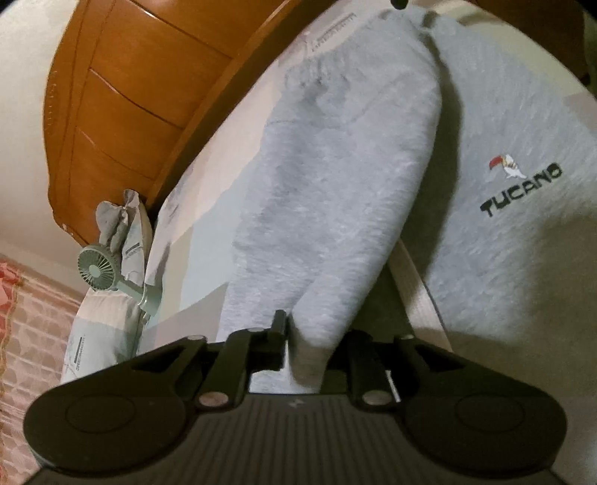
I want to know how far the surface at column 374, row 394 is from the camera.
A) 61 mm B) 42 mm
A
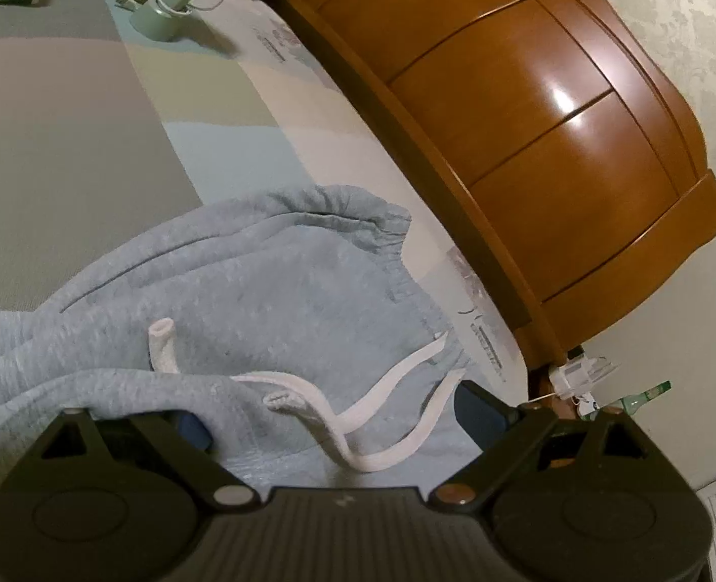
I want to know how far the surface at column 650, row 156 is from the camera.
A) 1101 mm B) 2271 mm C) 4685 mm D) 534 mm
D
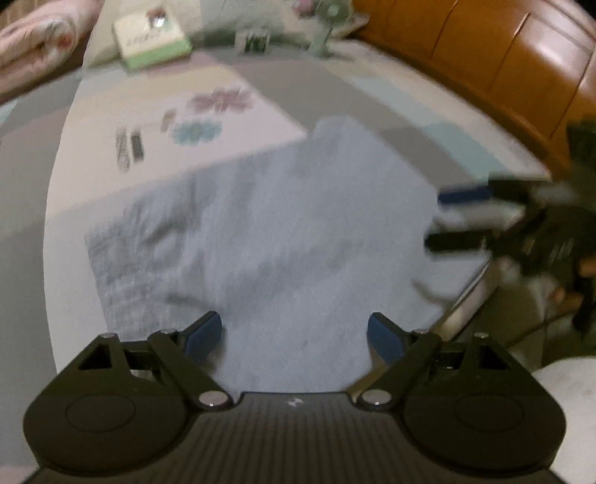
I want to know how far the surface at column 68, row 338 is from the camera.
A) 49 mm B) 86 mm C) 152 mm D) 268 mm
C
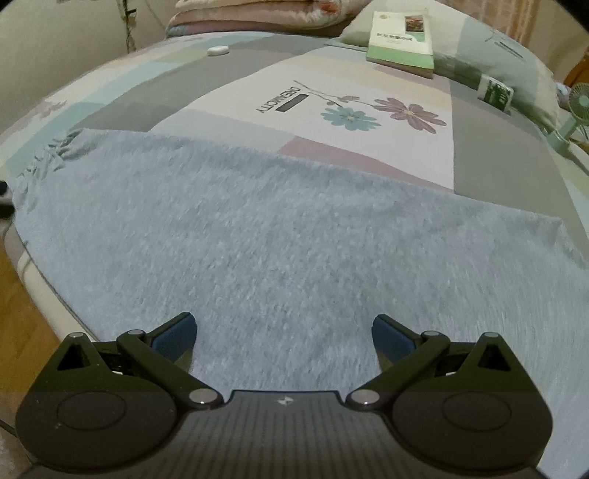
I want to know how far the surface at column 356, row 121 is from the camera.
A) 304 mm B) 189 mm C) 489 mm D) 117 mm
A
